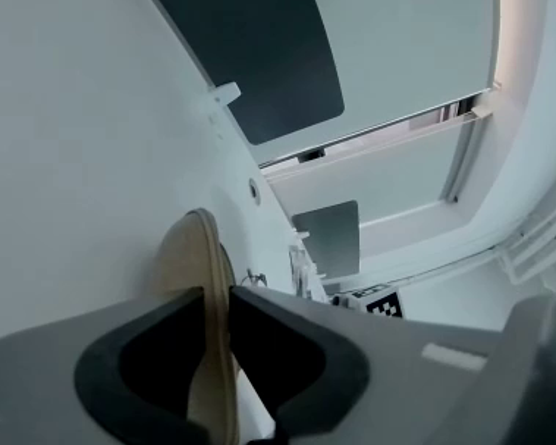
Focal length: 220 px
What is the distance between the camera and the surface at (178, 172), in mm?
Maybe 240 millimeters.
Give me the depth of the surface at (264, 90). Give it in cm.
The camera is 40.2 centimeters from the surface at (264, 90).
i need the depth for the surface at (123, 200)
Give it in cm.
Around 15.5 centimeters.
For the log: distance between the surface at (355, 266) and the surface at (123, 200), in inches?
I'd say 51.0 inches.
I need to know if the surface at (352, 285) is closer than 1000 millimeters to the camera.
No.
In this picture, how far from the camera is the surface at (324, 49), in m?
Maybe 0.345 meters.
